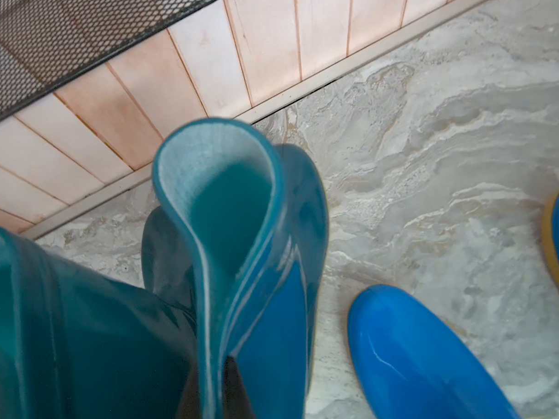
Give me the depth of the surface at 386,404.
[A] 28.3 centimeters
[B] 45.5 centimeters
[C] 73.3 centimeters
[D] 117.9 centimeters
A
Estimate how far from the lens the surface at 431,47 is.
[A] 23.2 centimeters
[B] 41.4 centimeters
B
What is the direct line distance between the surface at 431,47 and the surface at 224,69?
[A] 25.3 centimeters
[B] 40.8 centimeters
A
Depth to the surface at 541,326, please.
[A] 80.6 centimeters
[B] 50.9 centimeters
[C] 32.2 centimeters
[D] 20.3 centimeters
C
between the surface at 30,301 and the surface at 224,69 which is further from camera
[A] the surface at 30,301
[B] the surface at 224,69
B
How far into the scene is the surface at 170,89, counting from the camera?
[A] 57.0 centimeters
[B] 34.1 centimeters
B
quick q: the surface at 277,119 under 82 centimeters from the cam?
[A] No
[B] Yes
B
